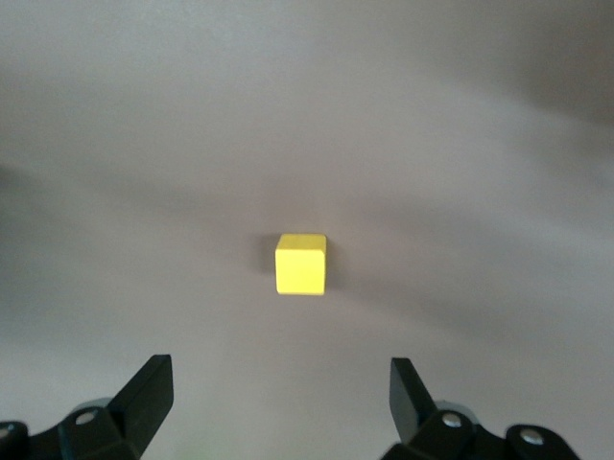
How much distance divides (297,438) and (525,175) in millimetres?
443

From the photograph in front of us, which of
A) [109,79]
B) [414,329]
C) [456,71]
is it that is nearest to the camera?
[456,71]

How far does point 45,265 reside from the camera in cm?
45.2

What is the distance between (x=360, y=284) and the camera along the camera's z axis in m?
0.429

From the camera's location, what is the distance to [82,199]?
0.419m

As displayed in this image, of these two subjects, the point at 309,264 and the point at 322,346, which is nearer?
the point at 309,264

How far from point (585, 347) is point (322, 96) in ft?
1.377

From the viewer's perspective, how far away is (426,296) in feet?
1.404

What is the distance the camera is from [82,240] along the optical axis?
43.6cm

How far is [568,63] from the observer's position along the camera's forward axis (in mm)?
338

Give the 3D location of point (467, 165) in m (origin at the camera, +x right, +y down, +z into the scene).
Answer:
(0.161, -0.067, 0.375)

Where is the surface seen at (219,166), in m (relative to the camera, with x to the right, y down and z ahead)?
(-0.096, -0.070, 0.395)

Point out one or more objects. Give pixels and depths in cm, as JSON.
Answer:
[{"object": "block", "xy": [301, 264], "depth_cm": 37.2}]

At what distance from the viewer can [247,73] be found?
36.1 cm

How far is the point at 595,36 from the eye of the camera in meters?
0.329

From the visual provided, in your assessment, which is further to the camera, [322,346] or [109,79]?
[322,346]

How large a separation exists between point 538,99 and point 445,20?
116mm

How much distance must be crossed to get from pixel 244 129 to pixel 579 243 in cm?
37.6
